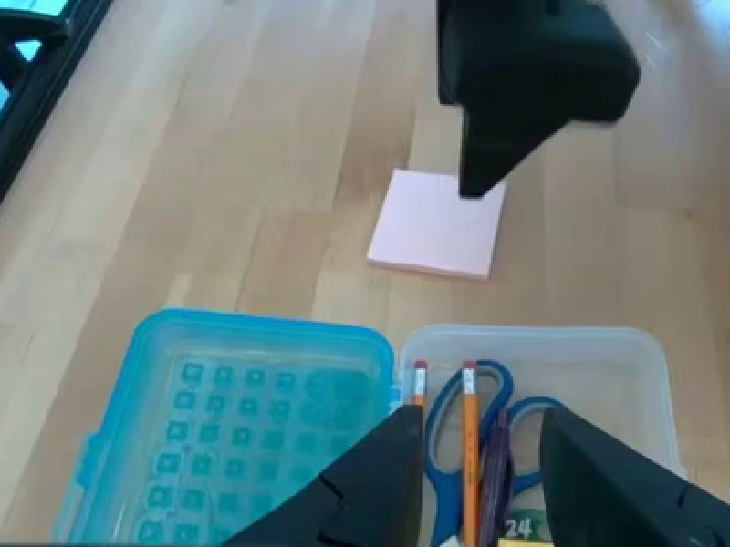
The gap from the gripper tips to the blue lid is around 23.9 centimetres.
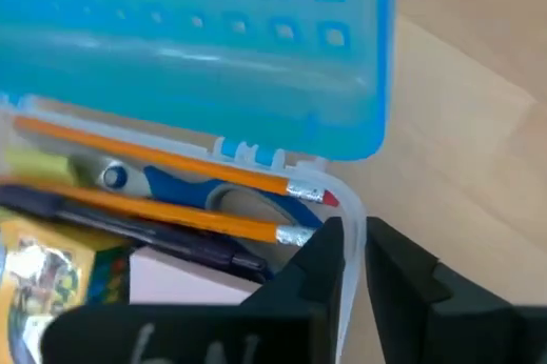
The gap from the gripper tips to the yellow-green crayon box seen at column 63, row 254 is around 12.1 centimetres.
